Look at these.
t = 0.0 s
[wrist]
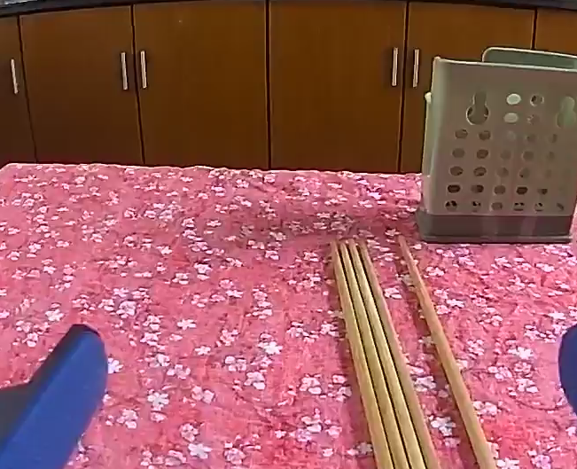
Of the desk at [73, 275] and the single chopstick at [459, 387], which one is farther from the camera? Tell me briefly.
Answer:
The desk, by depth.
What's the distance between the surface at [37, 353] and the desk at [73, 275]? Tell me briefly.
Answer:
0.087 m or so.
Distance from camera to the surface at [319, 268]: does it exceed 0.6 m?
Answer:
No.
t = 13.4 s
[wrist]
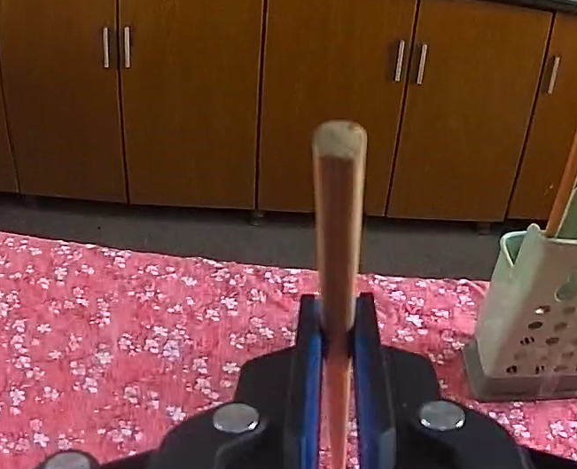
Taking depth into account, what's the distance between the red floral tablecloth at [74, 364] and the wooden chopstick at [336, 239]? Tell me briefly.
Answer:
Roughly 0.317 m.
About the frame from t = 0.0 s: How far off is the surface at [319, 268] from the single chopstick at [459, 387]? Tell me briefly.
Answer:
Best guess: 0.143 m.
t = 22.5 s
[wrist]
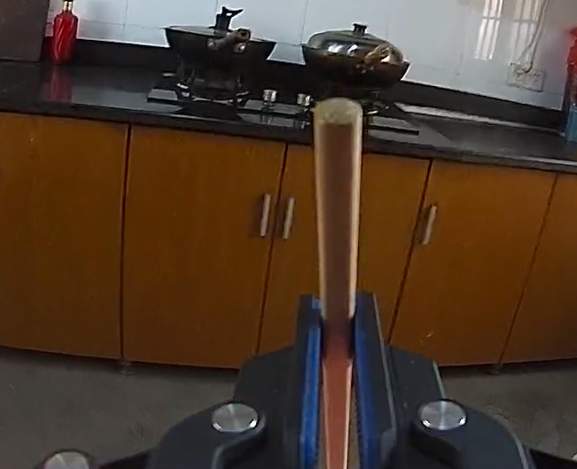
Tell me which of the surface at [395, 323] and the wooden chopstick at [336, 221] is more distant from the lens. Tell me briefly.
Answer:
The surface at [395, 323].
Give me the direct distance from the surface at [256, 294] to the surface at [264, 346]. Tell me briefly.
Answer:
Roughly 0.172 m in a straight line.
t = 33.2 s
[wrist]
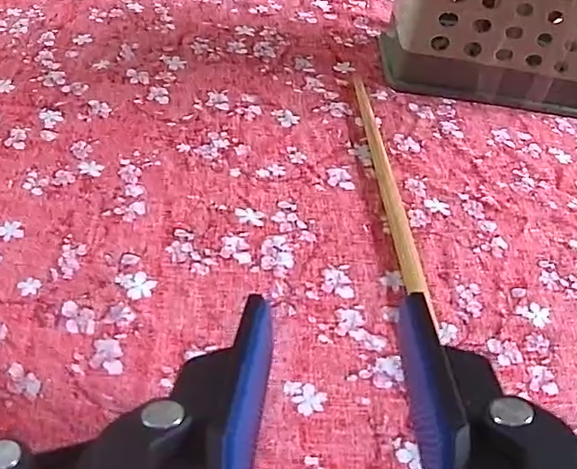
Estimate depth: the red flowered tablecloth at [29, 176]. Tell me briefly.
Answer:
Somewhere near 0.204 m.
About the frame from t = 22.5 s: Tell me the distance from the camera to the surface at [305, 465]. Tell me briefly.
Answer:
0.071 m from the camera.
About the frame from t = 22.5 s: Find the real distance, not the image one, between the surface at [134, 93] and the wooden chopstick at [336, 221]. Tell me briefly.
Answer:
approx 1.365 m
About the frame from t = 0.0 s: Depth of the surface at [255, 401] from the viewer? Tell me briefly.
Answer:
0.272 m, roughly.
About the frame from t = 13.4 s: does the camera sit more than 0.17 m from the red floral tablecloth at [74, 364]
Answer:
Yes.
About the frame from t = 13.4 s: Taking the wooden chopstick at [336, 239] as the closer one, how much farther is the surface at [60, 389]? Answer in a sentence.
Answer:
The surface at [60, 389] is farther by 0.239 m.
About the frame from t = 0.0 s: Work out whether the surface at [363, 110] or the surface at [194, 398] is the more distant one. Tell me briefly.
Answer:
the surface at [363, 110]
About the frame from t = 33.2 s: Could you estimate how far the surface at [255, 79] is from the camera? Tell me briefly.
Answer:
Approximately 0.260 m.
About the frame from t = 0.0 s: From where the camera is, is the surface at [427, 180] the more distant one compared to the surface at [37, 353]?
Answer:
Yes.
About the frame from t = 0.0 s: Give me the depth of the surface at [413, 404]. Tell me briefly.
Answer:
0.261 m or so.
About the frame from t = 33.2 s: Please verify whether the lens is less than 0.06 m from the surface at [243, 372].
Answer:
No.
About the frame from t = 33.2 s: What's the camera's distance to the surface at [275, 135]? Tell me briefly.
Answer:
Close to 0.238 m.
